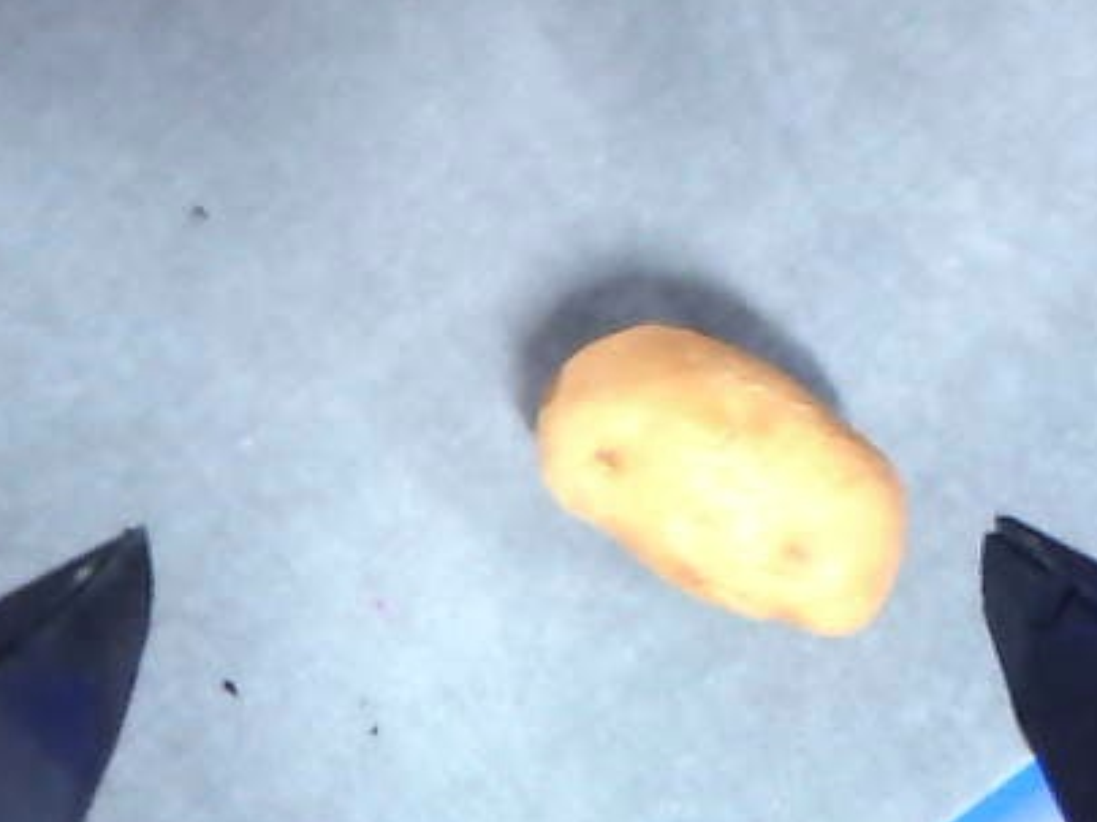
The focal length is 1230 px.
Question: The potato near (680, 443) — how wide is it in reality? [cm] Number only.
Answer: 5.4

Question: What does the potato near (680, 443) measure lengthwise? [cm] Number only.
Answer: 9.1

Question: the depth at the potato near (680, 443)? [cm] Number only.
Answer: 27.4

